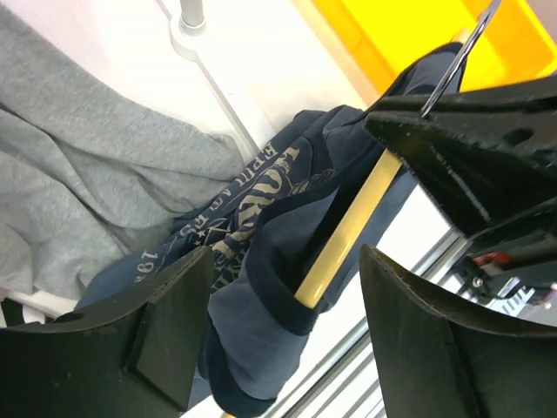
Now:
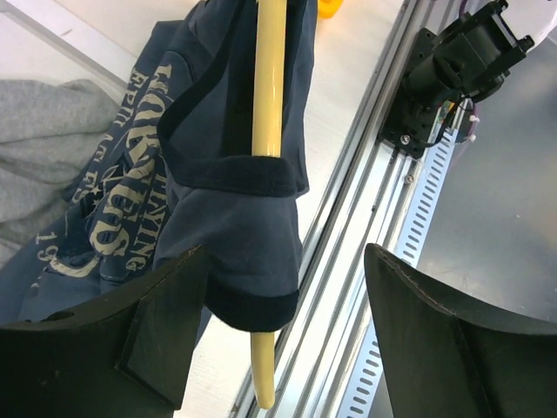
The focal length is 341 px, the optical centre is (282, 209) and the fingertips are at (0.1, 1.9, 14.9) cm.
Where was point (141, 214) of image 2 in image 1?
[226, 266]
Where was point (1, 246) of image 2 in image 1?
[115, 247]
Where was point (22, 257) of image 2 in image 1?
[127, 263]
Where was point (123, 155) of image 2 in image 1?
[233, 211]
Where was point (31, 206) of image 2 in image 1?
[148, 223]
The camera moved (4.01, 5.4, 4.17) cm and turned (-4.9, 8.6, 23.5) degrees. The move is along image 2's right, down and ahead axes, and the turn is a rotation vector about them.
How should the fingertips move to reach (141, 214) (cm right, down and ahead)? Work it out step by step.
Same point in image 1: (226, 266)
Lens distortion: small
Without the rotation = (226, 266) rotated by (4.9, -8.6, -23.5) degrees = (197, 267)
Disparity in x = 197 − 141 = 56 px
Pixels from centre = 197 − 282 = -85 px
Depth = (focal length × move right − pixels from centre × move ahead) ÷ disparity = (341 × 4.01 − (-85) × 4.17) ÷ 56 = (1367.41 − (-354.45)) ÷ 56 = 1721.86 ÷ 56 = 30.7 cm
Right of the camera = (x − centre x) × depth ÷ focal length = (141 − 282) × 30.7 ÷ 341 = -12.7 cm
Down from the camera = (y − centre y) × depth ÷ focal length = (214 − 209) × 30.7 ÷ 341 = 0.5 cm
From the fingertips = (right, down, depth) − fingertips = (-12.7, 0.5, 30.7) − (0.1, 1.9, 14.9) = (-12.8, -1.4, 15.8) cm
Is that point where the fingertips would close? no
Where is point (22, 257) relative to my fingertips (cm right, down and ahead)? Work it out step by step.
Same point in image 1: (127, 263)
Lens distortion: small
Without the rotation = (127, 263) rotated by (4.9, -8.6, -23.5) degrees = (97, 308)
Disparity in x = 97 − 22 = 75 px
Pixels from centre = 97 − 282 = -185 px
Depth = (focal length × move right − pixels from centre × move ahead) ÷ disparity = (341 × 4.01 − (-185) × 4.17) ÷ 75 = (1367.41 − (-771.45)) ÷ 75 = 2138.86 ÷ 75 = 28.5 cm
Right of the camera ≈ -22.1 cm
Down from the camera ≈ 4.1 cm
From the fingertips = (right, down, depth) − fingertips = (-22.1, 4.1, 28.5) − (0.1, 1.9, 14.9) = (-22.2, 2.2, 13.6) cm
Is that point where the fingertips would close? no
